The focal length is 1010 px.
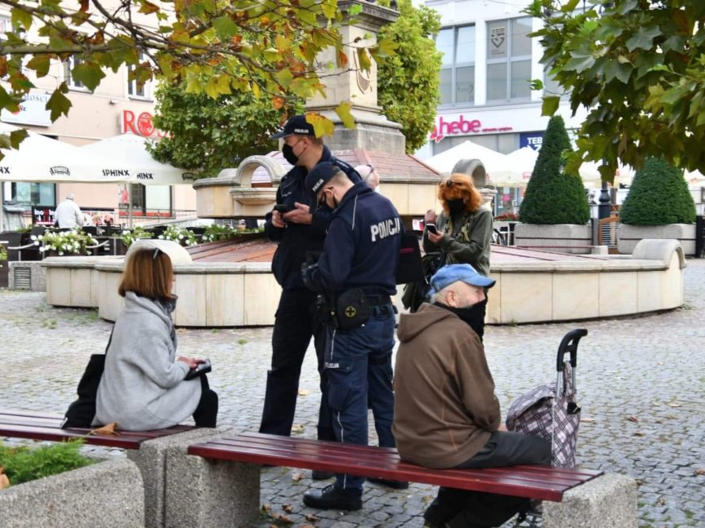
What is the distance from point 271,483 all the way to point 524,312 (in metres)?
6.67

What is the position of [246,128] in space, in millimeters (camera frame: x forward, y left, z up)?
(29885, 3146, 4019)

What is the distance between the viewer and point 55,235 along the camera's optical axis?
17.4 meters

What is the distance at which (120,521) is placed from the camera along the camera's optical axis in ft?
13.2

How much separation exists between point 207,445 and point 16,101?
2132mm

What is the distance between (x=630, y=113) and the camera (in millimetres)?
5277

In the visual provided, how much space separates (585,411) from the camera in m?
7.22

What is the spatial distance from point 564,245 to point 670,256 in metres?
8.54

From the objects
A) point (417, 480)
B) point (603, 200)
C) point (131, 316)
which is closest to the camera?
point (417, 480)

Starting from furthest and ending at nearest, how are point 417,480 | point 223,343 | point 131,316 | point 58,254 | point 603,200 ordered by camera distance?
point 603,200, point 58,254, point 223,343, point 131,316, point 417,480

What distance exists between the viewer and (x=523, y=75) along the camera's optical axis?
45.7 meters

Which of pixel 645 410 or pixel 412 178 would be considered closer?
pixel 645 410

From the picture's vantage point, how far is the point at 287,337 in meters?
5.55

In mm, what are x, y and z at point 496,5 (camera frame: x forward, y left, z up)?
(45928, -6577, 11845)

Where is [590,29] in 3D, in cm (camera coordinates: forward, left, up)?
(478, -113, 112)

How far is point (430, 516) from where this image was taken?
4.54m

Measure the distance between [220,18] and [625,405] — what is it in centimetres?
427

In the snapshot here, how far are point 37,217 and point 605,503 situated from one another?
2464 centimetres

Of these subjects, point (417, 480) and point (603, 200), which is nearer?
point (417, 480)

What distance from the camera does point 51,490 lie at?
375 centimetres

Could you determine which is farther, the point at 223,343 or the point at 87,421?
the point at 223,343

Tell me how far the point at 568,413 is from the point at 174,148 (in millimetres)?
27371

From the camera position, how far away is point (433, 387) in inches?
162
